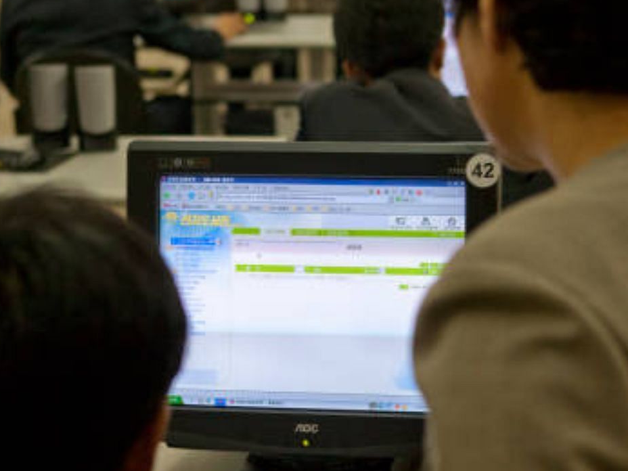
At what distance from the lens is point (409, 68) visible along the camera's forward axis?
2817 mm

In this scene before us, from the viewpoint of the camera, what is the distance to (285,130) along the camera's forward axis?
5259 mm

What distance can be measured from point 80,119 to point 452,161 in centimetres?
229

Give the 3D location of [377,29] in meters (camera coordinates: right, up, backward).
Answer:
(0.13, 0.43, -2.79)

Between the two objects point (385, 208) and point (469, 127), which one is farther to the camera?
point (469, 127)

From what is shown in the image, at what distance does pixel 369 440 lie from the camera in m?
1.53

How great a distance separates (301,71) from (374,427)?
19.9 ft

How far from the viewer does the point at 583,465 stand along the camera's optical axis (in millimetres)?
717

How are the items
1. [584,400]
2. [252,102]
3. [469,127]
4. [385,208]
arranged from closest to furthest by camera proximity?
1. [584,400]
2. [385,208]
3. [469,127]
4. [252,102]

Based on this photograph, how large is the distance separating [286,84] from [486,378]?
469 centimetres

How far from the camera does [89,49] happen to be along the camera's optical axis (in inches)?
164

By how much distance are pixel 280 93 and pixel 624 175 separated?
15.1 ft

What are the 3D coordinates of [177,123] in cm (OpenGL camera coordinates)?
(-53, 44, -522)

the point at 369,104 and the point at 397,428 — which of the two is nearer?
the point at 397,428

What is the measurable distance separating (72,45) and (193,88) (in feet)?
3.12

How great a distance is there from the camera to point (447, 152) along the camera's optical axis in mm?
1507

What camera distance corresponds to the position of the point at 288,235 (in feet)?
4.99

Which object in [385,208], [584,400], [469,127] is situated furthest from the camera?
[469,127]

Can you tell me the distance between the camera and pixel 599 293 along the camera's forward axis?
2.42 ft

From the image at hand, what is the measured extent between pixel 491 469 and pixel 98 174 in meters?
2.73

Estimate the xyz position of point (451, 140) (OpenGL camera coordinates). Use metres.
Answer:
(0.26, 0.18, -2.57)

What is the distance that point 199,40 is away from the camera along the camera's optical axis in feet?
16.4

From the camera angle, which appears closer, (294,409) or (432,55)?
(294,409)
